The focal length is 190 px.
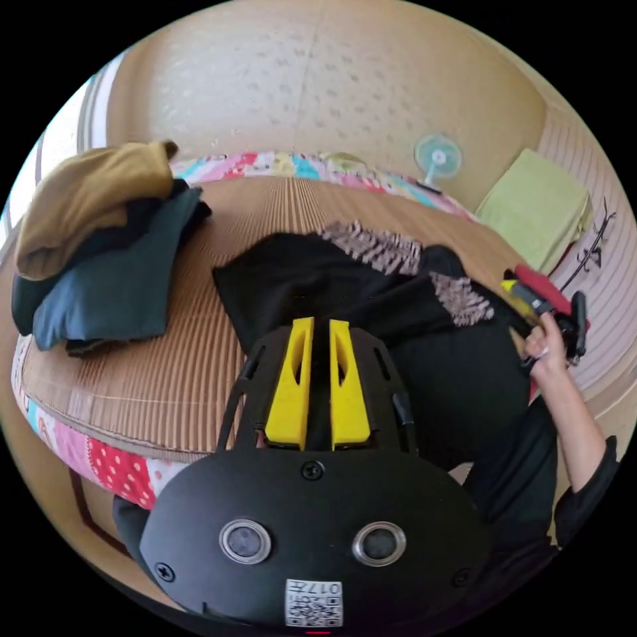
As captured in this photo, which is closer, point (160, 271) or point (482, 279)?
point (160, 271)

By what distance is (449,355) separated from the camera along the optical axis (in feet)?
0.782

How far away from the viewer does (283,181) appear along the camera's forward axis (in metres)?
0.633

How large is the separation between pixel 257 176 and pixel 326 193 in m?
0.365

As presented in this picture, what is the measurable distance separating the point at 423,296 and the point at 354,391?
27.6cm

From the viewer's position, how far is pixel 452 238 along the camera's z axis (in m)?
0.574

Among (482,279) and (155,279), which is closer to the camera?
(155,279)

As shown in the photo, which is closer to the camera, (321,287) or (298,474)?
(298,474)

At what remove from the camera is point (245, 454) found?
4.8 cm

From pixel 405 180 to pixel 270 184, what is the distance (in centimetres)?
120.2

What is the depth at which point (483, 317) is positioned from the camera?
29.6 cm

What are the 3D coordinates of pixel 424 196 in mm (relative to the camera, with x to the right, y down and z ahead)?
(691, -850, 960)

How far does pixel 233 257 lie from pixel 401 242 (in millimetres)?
390

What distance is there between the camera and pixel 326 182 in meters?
0.700

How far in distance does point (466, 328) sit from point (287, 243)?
36.1 centimetres

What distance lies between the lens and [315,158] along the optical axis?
41.68 inches

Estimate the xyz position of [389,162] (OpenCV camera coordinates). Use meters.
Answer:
(0.590, -1.386, 1.183)

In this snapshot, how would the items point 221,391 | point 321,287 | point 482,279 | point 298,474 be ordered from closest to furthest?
point 298,474, point 221,391, point 321,287, point 482,279

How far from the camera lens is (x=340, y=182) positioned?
742mm

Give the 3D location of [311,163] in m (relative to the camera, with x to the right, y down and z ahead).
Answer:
(-0.058, -1.059, 0.970)

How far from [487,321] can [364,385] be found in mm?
387

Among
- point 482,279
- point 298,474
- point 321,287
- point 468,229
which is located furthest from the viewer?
point 468,229

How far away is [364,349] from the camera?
0.322 feet
